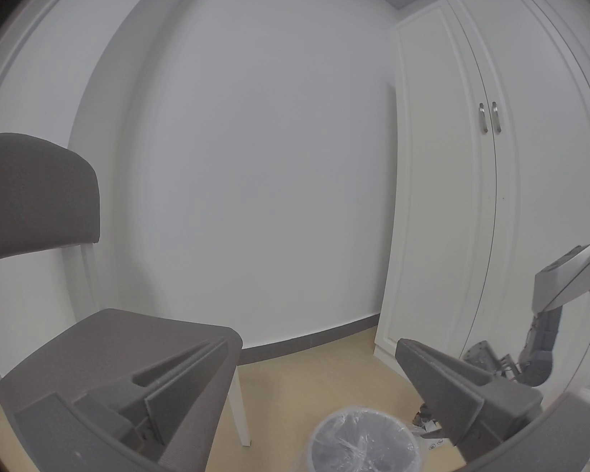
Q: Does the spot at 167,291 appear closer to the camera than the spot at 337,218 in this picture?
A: Yes
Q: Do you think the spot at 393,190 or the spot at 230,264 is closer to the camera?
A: spot at 230,264
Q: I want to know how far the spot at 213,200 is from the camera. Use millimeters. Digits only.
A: 630
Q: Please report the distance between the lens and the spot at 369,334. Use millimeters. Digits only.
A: 977
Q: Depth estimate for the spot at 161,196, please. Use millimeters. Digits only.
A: 556
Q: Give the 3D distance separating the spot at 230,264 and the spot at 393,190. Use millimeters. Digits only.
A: 942
